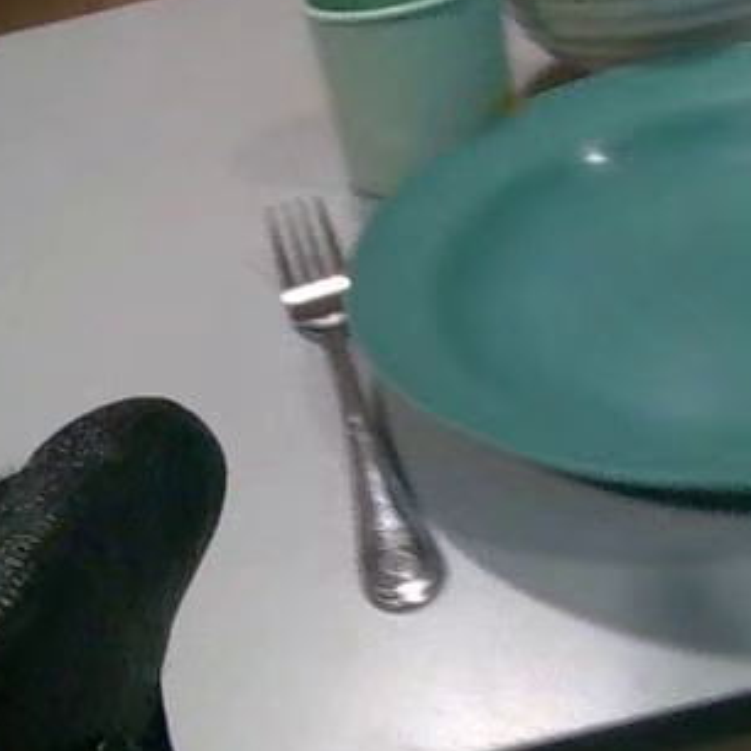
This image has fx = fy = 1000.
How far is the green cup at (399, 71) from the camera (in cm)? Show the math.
True span: about 6.6 cm
Edges: (329, 90), (502, 45)
Span in pixels = sqrt((502 - 329)^2 + (90 - 45)^2) = 179 px
Depth = focal length * true span / span in pixels = 1000 * 6.6 / 179 = 36.9 cm
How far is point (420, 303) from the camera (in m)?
0.29
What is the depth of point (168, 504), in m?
0.09
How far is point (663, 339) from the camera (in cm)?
27.7
